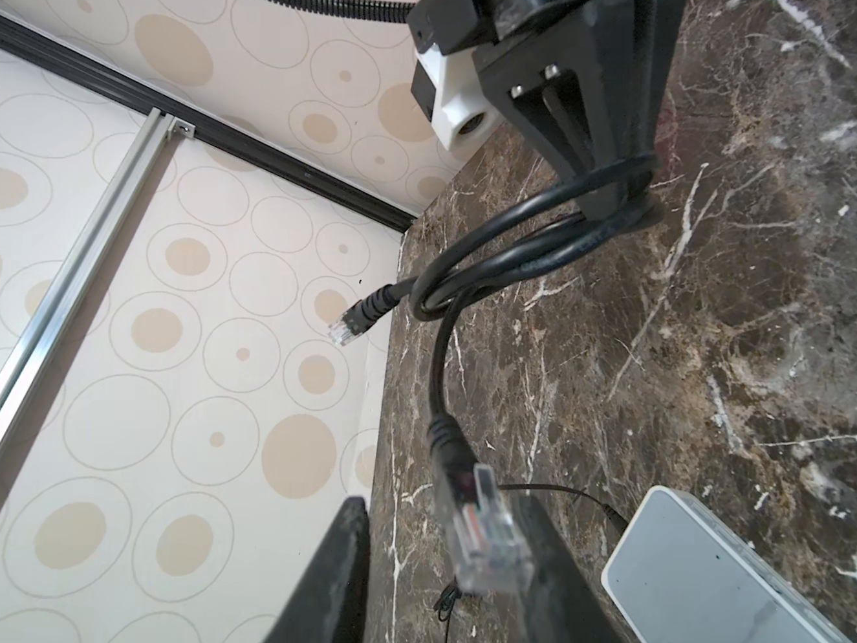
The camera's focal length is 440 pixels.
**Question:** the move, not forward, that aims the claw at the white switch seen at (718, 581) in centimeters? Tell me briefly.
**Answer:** Just 13.5 cm right and 12.9 cm down.

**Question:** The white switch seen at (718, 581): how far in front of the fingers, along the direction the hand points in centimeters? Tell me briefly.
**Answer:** About 6.0 cm along the axis.

